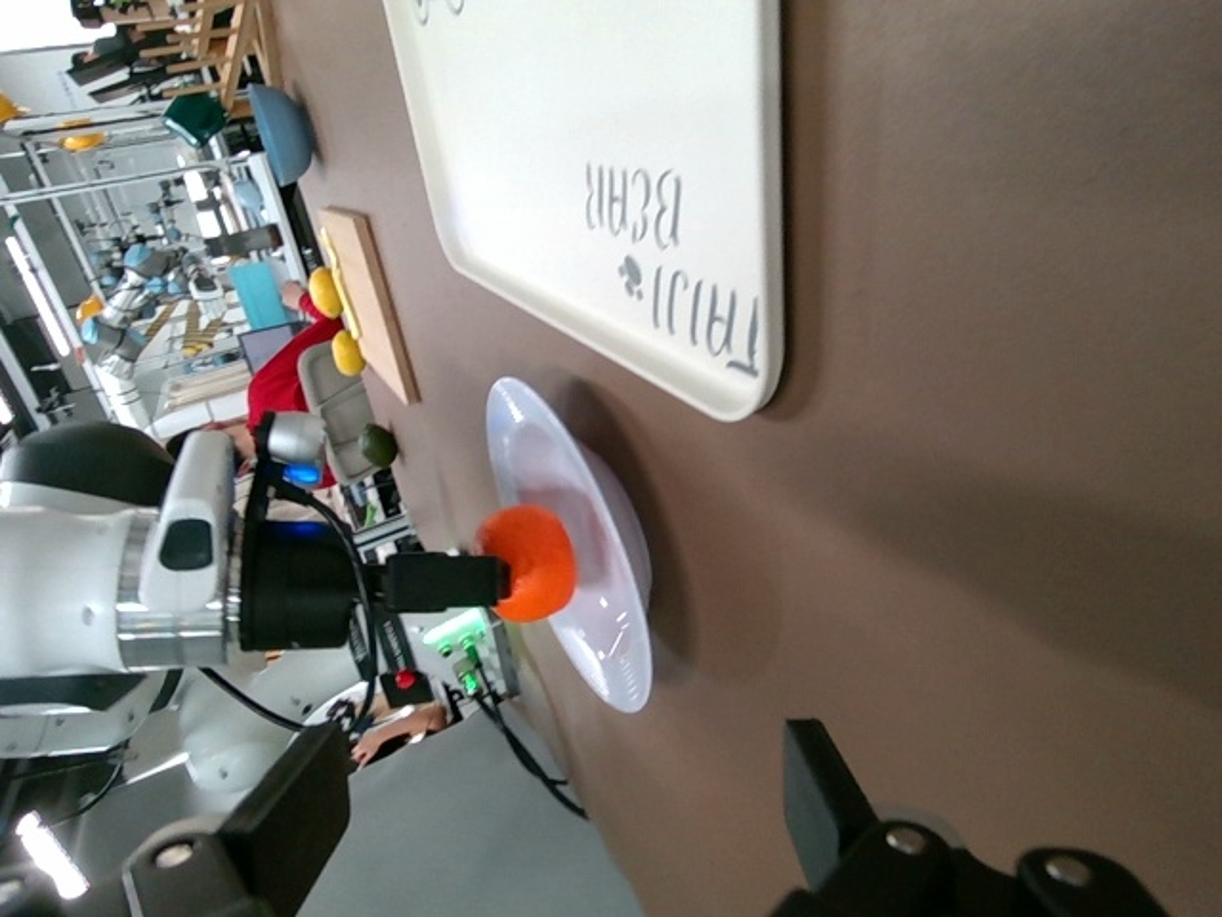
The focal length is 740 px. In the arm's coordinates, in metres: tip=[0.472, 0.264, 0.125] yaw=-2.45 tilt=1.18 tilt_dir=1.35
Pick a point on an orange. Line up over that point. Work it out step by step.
Orange: at (529, 562)
Where the gripper would land: (963, 534)
Error right in the image ≈ -0.215 m
Error up in the image ≈ -0.196 m
Image right, in the arm's axes = (cos(yaw), sin(yaw)) = (cos(-2.45), sin(-2.45)) = (-0.770, -0.638)
Image up, in the arm's axes = (-sin(yaw), cos(yaw)) = (0.638, -0.770)
Move = error right · image right + error up · image up = -0.215 · (-0.770, -0.638) + (-0.196) · (0.638, -0.770) = (0.041, 0.288) m
Target = tip + move = (0.472, 0.264) + (0.041, 0.288) = (0.513, 0.552) m
Distance to move = √(0.041² + 0.288²) = 0.291 m
Lined up already (within 0.02 m)? 0.291 ≥ 0.02, so no
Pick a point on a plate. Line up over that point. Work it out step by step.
Plate: at (606, 631)
Where the gripper would land: (963, 534)
Error right in the image ≈ -0.183 m
Error up in the image ≈ -0.249 m
Image right, in the arm's axes = (cos(yaw), sin(yaw)) = (cos(-2.45), sin(-2.45)) = (-0.770, -0.638)
Image up, in the arm's axes = (-sin(yaw), cos(yaw)) = (0.638, -0.770)
Move = error right · image right + error up · image up = -0.183 · (-0.770, -0.638) + (-0.249) · (0.638, -0.770) = (-0.018, 0.308) m
Target = tip + move = (0.472, 0.264) + (-0.018, 0.308) = (0.454, 0.572) m
Distance to move = √((-0.018)² + 0.308²) = 0.309 m
Lined up already (within 0.02 m)? 0.309 ≥ 0.02, so no
